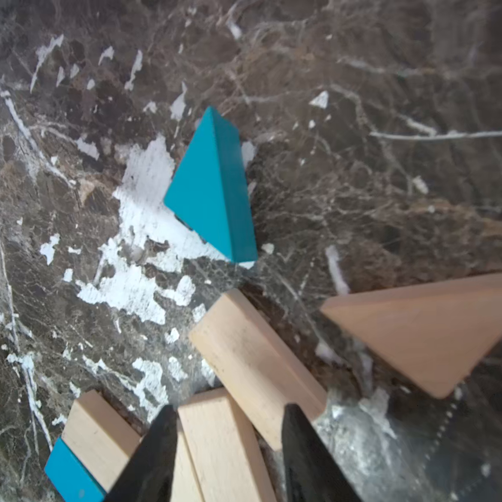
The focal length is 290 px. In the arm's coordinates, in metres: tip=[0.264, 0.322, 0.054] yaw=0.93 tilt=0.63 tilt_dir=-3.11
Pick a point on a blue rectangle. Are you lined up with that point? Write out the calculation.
Blue rectangle: at (73, 478)
Spot straight below the gripper: (258, 388)
Offset right in the picture ~ -0.116 m
Offset up in the picture ~ -0.072 m
Picture right, in the arm's axes = (cos(yaw), sin(yaw)) = (cos(0.93), sin(0.93)) = (0.598, 0.802)
Picture up, in the arm's axes = (-sin(yaw), cos(yaw)) = (-0.802, 0.598)
Move = offset right * picture right + offset up * picture up = -0.116 * (0.598, 0.802) + (-0.072) * (-0.802, 0.598) = (-0.012, -0.136) m
Target = tip + move = (0.264, 0.322) + (-0.012, -0.136) = (0.252, 0.186) m
Length of the move = sqrt((-0.012)**2 + (-0.136)**2) = 0.137 m
Lined up (within 0.02 m)? 0.137 >= 0.02, so no
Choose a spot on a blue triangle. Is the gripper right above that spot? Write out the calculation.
Blue triangle: at (214, 191)
Spot straight below the gripper: (258, 388)
Offset right in the picture ~ -0.011 m
Offset up in the picture ~ 0.074 m
Picture right, in the arm's axes = (cos(yaw), sin(yaw)) = (cos(0.93), sin(0.93)) = (0.598, 0.802)
Picture up, in the arm's axes = (-sin(yaw), cos(yaw)) = (-0.802, 0.598)
Move = offset right * picture right + offset up * picture up = -0.011 * (0.598, 0.802) + 0.074 * (-0.802, 0.598) = (-0.066, 0.035) m
Target = tip + move = (0.264, 0.322) + (-0.066, 0.035) = (0.198, 0.357) m
Length of the move = sqrt((-0.066)**2 + 0.035**2) = 0.075 m
Lined up (within 0.02 m)? 0.075 >= 0.02, so no
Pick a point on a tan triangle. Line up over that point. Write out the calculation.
Tan triangle: at (443, 329)
Spot straight below the gripper: (258, 388)
Offset right in the picture ~ 0.061 m
Offset up in the picture ~ 0.032 m
Picture right, in the arm's axes = (cos(yaw), sin(yaw)) = (cos(0.93), sin(0.93)) = (0.598, 0.802)
Picture up, in the arm's axes = (-sin(yaw), cos(yaw)) = (-0.802, 0.598)
Move = offset right * picture right + offset up * picture up = 0.061 * (0.598, 0.802) + 0.032 * (-0.802, 0.598) = (0.011, 0.068) m
Target = tip + move = (0.264, 0.322) + (0.011, 0.068) = (0.275, 0.390) m
Length of the move = sqrt(0.011**2 + 0.068**2) = 0.069 m
Lined up before moving (within 0.02 m)? 0.069 >= 0.02, so no
